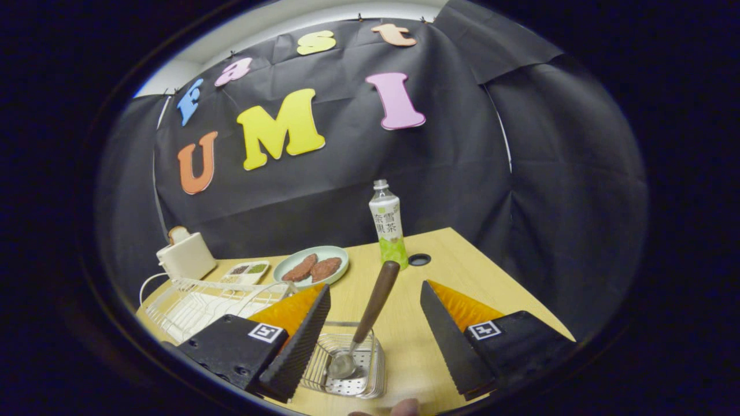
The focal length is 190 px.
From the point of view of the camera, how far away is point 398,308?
256 millimetres

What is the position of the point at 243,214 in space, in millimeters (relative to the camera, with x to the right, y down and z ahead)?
(-520, 10, 601)

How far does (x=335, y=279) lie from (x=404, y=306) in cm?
16.5

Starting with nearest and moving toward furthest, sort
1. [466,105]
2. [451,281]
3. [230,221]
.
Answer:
[451,281]
[466,105]
[230,221]

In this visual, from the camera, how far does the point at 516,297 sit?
0.193 m

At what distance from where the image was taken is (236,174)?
564 mm

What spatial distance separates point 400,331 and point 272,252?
623 millimetres

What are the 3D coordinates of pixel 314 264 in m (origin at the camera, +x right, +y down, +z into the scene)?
(-0.154, 0.150, 0.436)

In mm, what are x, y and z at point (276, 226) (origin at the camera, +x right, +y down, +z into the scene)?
(-367, 61, 623)

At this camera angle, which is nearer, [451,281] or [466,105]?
[451,281]

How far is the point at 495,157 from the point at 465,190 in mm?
208

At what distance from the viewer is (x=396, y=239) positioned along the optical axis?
348 millimetres

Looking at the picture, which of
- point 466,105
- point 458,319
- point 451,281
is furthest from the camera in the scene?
point 466,105

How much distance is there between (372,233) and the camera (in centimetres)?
65.1

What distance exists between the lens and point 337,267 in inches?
16.06

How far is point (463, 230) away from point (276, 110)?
2.931ft

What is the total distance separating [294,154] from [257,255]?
1.592 ft

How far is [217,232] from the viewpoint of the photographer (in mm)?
602

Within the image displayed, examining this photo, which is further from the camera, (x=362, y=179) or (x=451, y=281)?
(x=362, y=179)

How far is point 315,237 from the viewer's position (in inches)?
25.26

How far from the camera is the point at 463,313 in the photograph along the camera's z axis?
0.286 feet

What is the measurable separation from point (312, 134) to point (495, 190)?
2.376 ft
